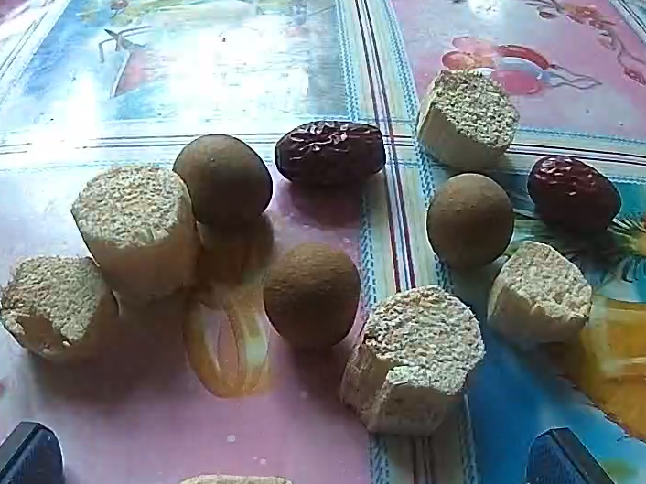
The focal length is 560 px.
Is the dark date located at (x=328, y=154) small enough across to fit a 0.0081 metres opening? nope
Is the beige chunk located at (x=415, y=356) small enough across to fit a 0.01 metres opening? nope
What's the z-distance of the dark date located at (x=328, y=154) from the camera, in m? 0.145 metres
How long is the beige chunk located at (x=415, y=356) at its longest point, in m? 0.033 metres
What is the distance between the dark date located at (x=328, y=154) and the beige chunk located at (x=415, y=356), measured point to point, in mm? 63 millimetres
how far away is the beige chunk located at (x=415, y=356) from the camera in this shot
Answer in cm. 10.7 centimetres
